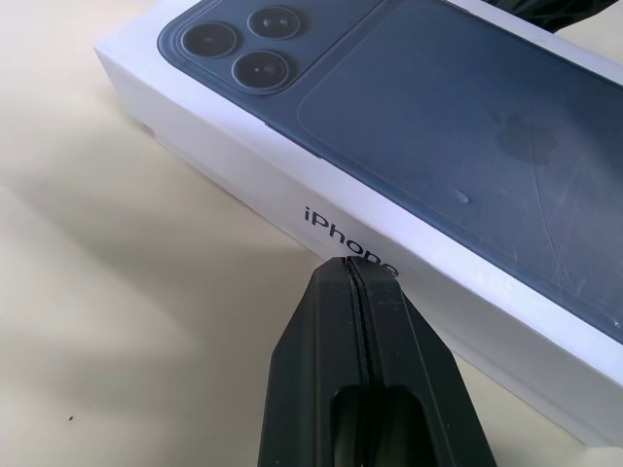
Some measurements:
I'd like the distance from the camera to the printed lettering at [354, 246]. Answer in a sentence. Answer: It's 92 mm away.
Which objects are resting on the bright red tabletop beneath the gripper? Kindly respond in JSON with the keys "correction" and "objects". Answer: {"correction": "The surface is pale cream rather than bright red.", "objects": ["white box with a dark picture on top"]}
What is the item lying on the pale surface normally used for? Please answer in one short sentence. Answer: It is a retail box, normally used for packaging and protecting a product.
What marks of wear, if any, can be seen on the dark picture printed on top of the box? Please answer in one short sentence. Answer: The dark picture bears thin, pale scratches and scuff marks.
